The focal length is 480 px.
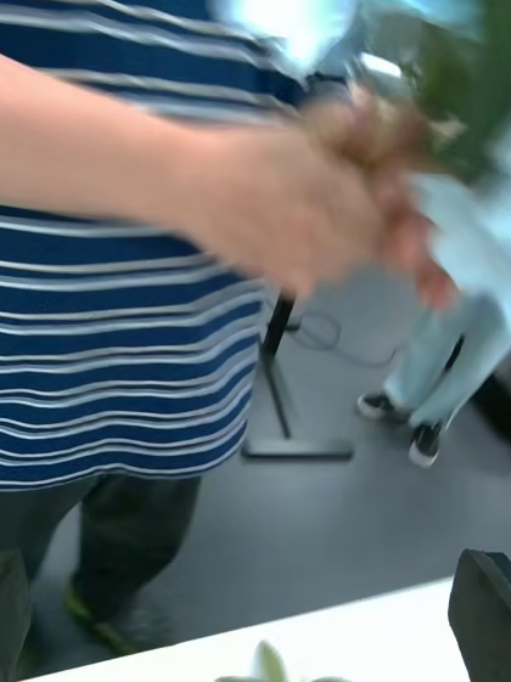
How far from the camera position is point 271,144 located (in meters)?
0.25

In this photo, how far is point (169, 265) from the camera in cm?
35.6

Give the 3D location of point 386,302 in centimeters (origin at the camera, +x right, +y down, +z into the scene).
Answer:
(70.1, -21.1, 258.2)

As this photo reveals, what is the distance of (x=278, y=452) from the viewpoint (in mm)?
1564

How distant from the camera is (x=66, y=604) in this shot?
3.489 feet

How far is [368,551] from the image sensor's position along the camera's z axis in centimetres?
139.1

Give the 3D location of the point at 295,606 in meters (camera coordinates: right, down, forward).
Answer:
(0.099, 0.665, 1.207)

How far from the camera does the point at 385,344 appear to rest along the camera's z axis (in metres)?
2.25

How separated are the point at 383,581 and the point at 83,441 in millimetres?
1178

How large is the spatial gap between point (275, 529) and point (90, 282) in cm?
118.8

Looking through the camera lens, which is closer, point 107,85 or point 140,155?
point 140,155

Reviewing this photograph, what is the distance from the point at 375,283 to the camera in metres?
2.72

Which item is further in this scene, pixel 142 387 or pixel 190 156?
pixel 142 387

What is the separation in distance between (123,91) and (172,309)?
159mm

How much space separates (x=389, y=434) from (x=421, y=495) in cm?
25.6

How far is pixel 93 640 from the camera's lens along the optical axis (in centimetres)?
103.8

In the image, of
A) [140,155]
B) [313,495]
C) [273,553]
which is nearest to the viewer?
[140,155]
